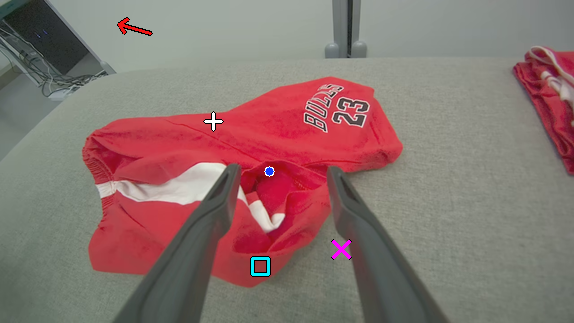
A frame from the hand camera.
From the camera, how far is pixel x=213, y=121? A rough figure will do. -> ~8 inches
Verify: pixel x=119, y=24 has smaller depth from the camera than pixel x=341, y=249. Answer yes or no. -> No
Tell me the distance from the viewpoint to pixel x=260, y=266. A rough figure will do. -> ~5 inches
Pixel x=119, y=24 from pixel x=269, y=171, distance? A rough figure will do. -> ~36 inches
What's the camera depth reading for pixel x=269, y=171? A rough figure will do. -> ~7 inches
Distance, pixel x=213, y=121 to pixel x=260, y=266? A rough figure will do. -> ~6 inches
